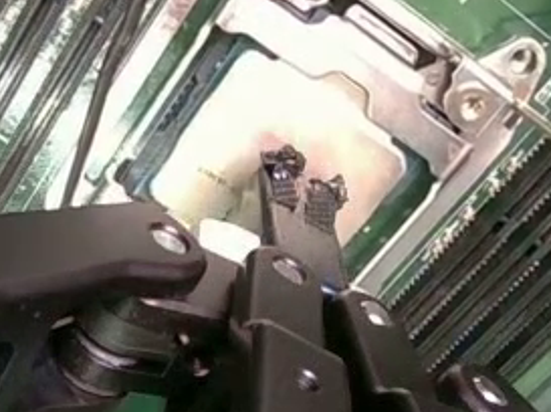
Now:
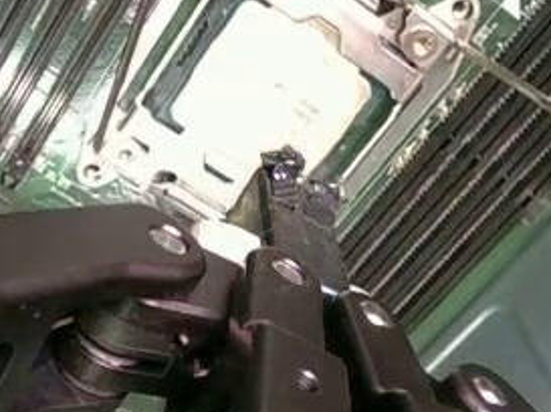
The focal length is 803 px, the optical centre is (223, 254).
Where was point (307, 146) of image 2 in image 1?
hidden
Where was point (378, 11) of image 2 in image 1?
[416, 64]
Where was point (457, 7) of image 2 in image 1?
[516, 57]
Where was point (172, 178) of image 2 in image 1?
hidden
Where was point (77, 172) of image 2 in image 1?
hidden
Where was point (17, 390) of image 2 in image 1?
on the gripper
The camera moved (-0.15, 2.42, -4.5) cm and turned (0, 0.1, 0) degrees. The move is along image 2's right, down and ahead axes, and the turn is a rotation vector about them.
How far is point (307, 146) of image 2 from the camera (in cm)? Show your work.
In image 1: hidden, so can't triangulate
Depth by eye ≈ 21.7 cm
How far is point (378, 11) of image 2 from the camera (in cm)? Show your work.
In image 1: (416, 64)
Lens distortion: small
Corrected for the turn = (416, 64) rotated by (0, -0.1, 0) degrees = (415, 64)
Parallax in y = 64 − 11 = 53 px
Pixels from centre = 64 − 254 = -190 px
Depth = (focal length × move down − pixels from centre × move ahead) ÷ parallax = (803 × 2.42 − (-190) × (-4.5)) ÷ 53 = (1943.26 − 855) ÷ 53 = 1088.26 ÷ 53 = 20.5 cm
